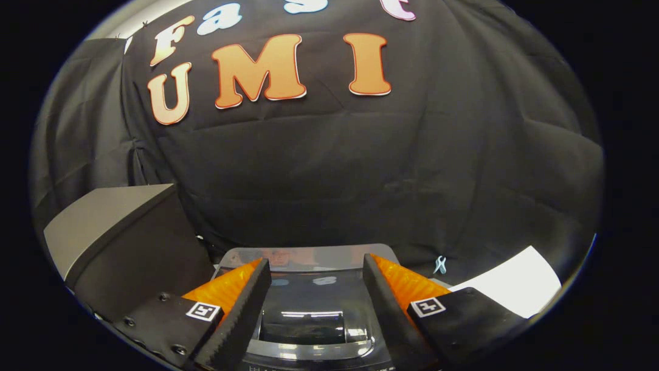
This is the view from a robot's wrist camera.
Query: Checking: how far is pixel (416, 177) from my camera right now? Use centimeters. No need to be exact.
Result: I'd estimate 84 cm.
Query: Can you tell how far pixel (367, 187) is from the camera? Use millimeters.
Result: Close to 857 mm.
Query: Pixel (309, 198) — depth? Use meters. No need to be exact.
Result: Around 0.88 m.
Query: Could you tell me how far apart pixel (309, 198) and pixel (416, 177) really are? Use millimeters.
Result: The distance is about 504 mm.
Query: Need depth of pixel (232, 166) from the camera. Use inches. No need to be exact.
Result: Maybe 31 in.
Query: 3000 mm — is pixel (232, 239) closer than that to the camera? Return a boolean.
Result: true
